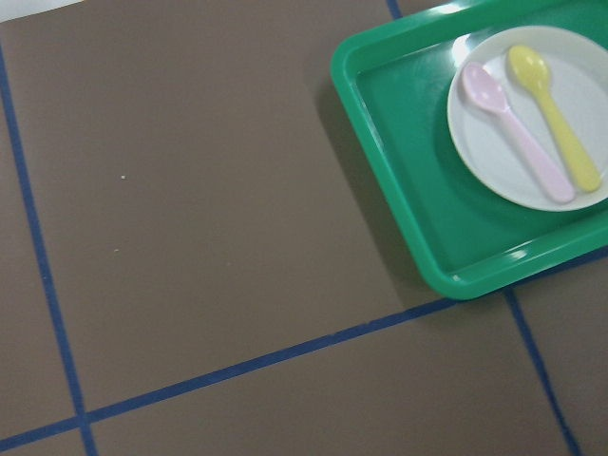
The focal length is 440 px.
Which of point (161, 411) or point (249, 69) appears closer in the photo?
point (161, 411)

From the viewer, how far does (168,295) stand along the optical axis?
0.41 metres

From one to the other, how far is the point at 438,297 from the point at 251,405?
19.2 cm

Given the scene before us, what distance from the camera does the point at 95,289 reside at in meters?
0.41

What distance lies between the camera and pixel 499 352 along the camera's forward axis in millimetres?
393

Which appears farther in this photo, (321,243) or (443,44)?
(443,44)

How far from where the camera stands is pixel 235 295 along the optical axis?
404 millimetres

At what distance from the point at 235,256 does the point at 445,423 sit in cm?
23.7

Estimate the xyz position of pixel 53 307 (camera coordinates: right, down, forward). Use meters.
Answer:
(-0.229, 0.070, 0.403)

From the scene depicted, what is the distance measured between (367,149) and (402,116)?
64 millimetres

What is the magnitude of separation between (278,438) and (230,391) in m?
0.06

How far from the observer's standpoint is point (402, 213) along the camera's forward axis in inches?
15.05

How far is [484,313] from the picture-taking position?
398 mm

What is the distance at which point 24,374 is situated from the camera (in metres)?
0.40

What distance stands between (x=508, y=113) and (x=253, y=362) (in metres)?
0.33

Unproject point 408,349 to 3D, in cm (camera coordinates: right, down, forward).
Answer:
(9.3, 10.6, 39.4)

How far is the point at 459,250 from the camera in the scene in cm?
40.6

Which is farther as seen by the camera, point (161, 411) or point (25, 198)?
point (25, 198)

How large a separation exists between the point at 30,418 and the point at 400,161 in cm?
40.7

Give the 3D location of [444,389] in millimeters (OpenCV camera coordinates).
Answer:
(123, 140, 389)

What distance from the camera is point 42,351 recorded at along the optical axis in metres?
0.40
